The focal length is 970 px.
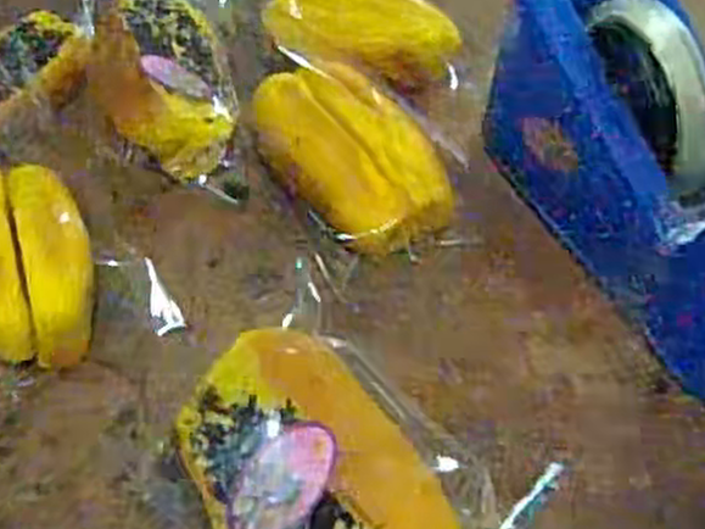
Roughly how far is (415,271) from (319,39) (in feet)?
0.493

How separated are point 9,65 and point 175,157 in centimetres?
12.4

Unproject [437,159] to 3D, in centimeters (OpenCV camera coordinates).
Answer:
(4.1, -5.2, 48.4)

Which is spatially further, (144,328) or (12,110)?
(12,110)

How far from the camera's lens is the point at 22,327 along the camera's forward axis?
42.7 cm

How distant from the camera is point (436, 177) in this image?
1.573 ft

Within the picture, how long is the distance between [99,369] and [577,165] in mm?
239

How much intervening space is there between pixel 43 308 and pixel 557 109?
0.257 m

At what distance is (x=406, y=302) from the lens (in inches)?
18.38

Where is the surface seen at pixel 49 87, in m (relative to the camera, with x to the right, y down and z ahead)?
(-0.172, -0.100, 0.526)

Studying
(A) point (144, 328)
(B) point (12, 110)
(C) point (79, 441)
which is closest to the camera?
(C) point (79, 441)

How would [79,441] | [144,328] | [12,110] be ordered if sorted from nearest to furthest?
[79,441] < [144,328] < [12,110]

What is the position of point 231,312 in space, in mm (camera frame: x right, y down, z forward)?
(-59, 23, 472)

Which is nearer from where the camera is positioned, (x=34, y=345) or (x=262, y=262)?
(x=34, y=345)

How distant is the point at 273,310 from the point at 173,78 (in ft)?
0.447

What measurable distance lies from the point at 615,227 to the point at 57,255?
255 millimetres

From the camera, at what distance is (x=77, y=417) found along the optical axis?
423mm

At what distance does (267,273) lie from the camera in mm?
487

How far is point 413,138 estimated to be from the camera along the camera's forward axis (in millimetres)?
490

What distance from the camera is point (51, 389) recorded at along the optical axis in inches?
16.79

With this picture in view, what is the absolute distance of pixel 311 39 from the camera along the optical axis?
1.747 ft

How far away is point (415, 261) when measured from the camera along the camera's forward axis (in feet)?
1.538

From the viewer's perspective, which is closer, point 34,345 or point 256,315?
point 34,345
